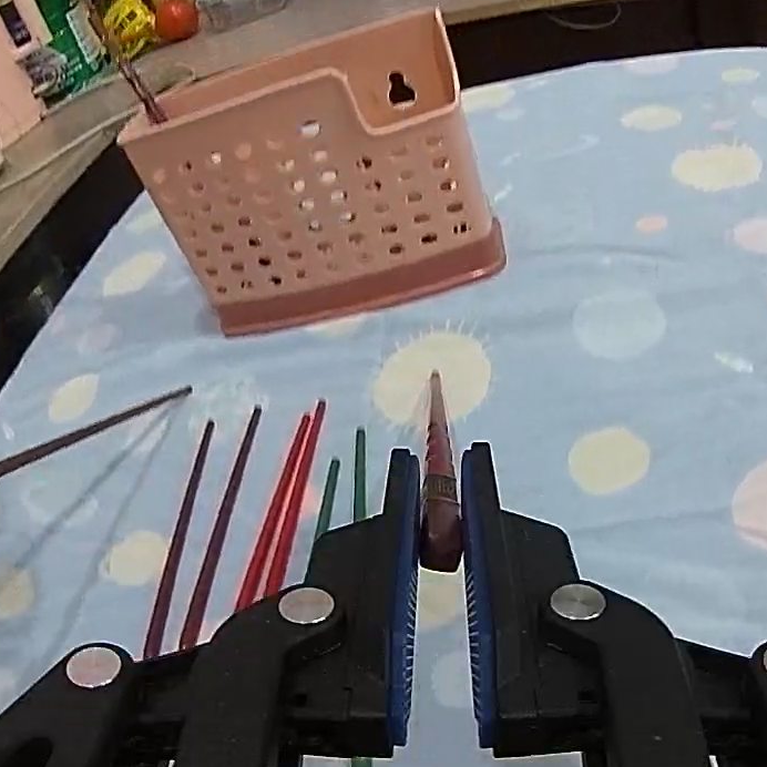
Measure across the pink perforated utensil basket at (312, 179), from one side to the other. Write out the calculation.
Actual size ~ 15.9 cm
Edge pixels: (274, 58), (349, 313)
Apparent size = sqrt((349 - 274)**2 + (313 - 58)**2) = 266 px
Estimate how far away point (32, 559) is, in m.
0.317
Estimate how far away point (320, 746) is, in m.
0.062
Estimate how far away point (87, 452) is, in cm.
37.4
